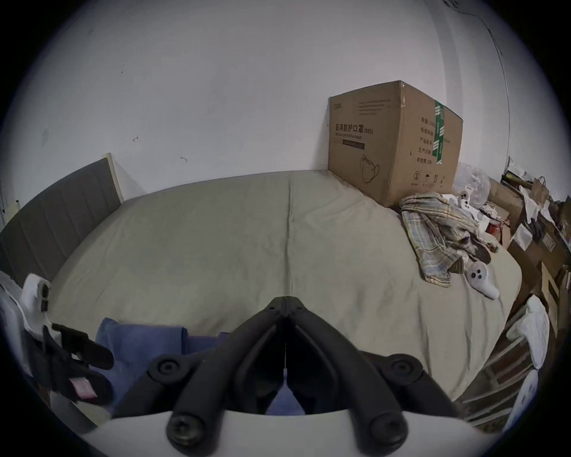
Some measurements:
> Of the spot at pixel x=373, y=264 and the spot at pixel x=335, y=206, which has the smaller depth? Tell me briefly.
The spot at pixel x=373, y=264 is the nearer one.
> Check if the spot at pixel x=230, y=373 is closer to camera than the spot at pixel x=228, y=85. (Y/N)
Y
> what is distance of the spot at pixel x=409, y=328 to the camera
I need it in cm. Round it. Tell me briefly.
The spot at pixel x=409, y=328 sits about 20 cm away.
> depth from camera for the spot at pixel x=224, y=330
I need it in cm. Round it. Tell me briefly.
It's about 22 cm away.
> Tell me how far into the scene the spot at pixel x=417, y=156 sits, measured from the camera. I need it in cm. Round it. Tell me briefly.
Estimated at 49 cm.
